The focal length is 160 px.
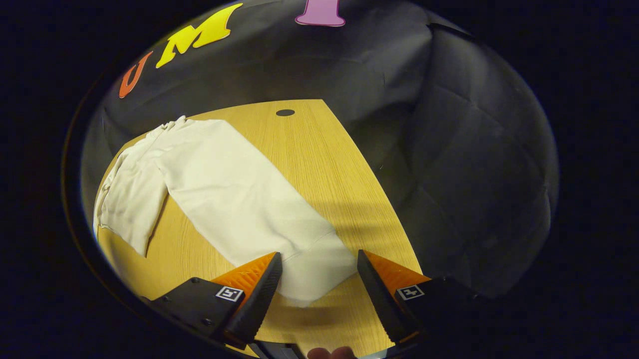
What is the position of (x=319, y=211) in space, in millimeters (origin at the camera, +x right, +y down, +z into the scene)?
(-1, 40, 198)

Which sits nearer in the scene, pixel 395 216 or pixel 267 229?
pixel 267 229

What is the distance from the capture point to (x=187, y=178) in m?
0.210

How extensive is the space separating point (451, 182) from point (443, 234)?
0.704 feet

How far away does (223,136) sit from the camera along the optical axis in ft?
1.009

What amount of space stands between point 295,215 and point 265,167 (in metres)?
0.107

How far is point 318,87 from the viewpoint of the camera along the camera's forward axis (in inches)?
18.35

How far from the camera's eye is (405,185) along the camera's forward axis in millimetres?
601

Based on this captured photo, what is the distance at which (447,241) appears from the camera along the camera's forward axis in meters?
0.395

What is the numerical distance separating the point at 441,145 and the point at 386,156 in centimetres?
32.1

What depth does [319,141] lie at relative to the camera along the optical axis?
312 millimetres

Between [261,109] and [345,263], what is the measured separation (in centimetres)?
50.7

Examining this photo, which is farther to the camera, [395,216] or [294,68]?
[294,68]

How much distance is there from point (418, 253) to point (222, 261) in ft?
2.324

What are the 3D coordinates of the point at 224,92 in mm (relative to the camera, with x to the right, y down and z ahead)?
(-339, -370, 406)

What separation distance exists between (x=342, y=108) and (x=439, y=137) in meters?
0.364

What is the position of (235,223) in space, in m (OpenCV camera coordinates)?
(-0.101, 0.054, 0.169)

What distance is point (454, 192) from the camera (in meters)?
0.370

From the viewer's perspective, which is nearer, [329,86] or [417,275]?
[417,275]

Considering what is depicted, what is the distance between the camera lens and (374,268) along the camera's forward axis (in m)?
0.104

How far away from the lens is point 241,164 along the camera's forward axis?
244 millimetres

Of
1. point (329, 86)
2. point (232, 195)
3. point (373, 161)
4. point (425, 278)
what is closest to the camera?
point (425, 278)

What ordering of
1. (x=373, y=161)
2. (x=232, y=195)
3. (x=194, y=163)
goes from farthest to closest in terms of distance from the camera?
(x=373, y=161) > (x=194, y=163) > (x=232, y=195)
